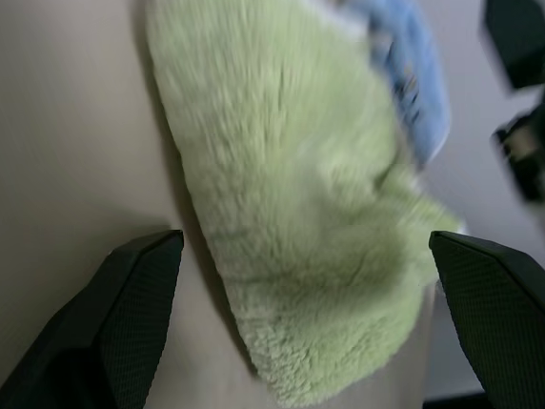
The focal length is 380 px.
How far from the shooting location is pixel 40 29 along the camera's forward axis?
0.258 ft

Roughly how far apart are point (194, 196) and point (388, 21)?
287 mm

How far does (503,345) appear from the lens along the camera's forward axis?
0.236ft

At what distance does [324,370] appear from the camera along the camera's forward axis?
0.109m

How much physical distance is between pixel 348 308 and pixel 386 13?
288 mm

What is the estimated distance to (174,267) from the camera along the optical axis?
0.086m

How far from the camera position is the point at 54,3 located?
0.082 m

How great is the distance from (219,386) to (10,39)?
93 millimetres

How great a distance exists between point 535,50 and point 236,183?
0.141m

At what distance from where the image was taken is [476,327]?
81mm

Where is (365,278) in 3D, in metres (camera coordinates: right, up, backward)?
(0.026, -0.021, -0.106)

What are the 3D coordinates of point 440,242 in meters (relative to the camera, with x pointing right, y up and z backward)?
(0.045, -0.010, -0.100)

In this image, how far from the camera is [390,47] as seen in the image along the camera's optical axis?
0.319 metres

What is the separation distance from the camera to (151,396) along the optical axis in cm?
8.2

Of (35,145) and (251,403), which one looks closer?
(35,145)

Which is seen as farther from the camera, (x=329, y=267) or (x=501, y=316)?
(x=329, y=267)

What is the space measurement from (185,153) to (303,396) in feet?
0.255

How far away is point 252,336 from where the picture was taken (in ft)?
0.336

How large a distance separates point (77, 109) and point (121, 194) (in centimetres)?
2.1

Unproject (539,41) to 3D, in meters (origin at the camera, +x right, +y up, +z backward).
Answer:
(0.106, 0.065, -0.149)
